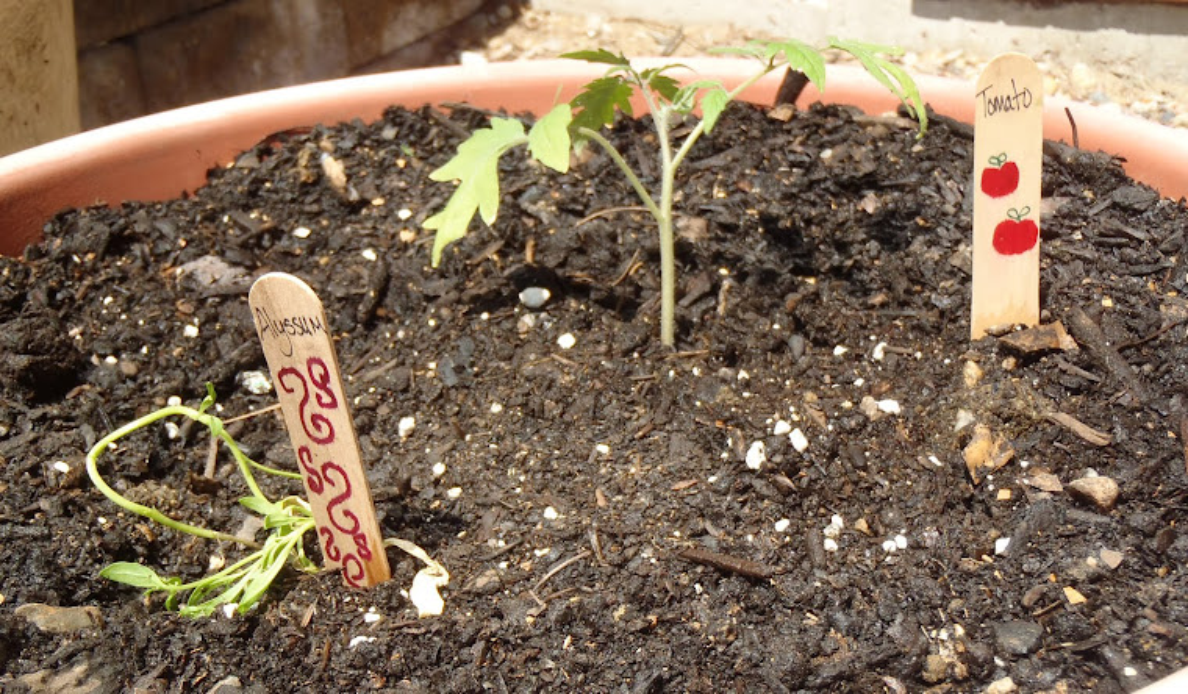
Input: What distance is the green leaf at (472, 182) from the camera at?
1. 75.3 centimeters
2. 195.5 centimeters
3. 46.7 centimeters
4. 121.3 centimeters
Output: 3
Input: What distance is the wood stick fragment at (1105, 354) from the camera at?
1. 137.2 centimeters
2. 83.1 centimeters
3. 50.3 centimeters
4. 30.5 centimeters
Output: 3
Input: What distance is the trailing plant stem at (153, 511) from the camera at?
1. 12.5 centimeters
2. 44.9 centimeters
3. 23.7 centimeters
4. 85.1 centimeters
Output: 2
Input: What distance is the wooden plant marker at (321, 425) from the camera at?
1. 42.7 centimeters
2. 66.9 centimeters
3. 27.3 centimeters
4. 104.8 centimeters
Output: 1
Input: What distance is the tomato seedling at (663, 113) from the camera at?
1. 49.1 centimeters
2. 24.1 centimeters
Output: 1
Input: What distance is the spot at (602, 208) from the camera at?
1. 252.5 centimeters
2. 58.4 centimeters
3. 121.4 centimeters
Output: 2
